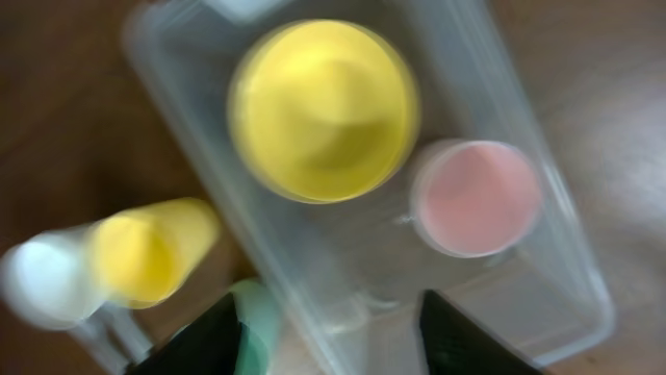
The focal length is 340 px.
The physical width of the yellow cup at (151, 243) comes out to 70 mm.
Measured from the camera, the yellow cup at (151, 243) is 261 mm away.
